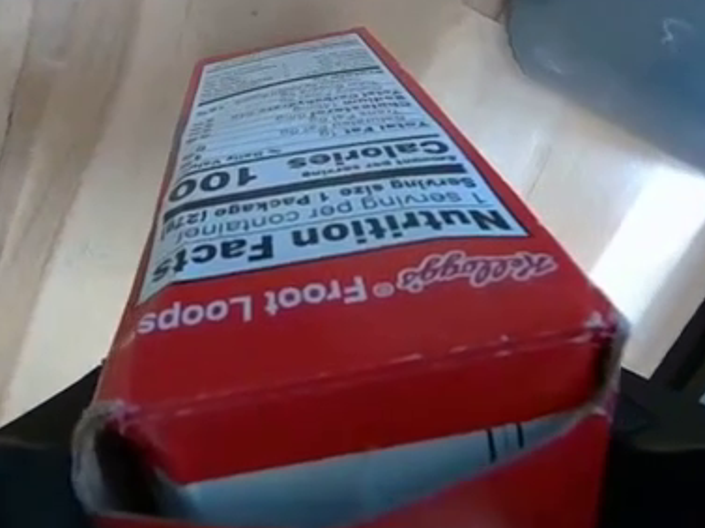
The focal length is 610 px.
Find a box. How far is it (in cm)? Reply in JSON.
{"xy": [352, 407], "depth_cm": 4.4}
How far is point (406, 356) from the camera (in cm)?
4.4
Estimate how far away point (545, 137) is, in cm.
18.1
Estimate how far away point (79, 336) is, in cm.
17.4
